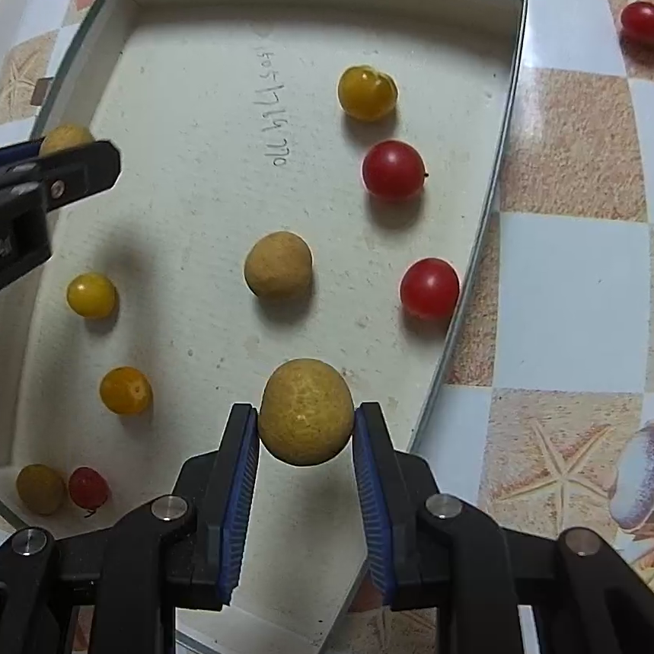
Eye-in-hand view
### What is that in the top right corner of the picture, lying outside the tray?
It is a small, round red fruit that looks like a cherry tomato.

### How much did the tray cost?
The photo can't show that.

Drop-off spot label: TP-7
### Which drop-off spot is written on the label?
TP-7

### The tomatoes at (392, 169) width? Measure in millimeters. Leave out the unit.
23

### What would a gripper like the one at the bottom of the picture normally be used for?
It is used for grasping, holding and moving objects.

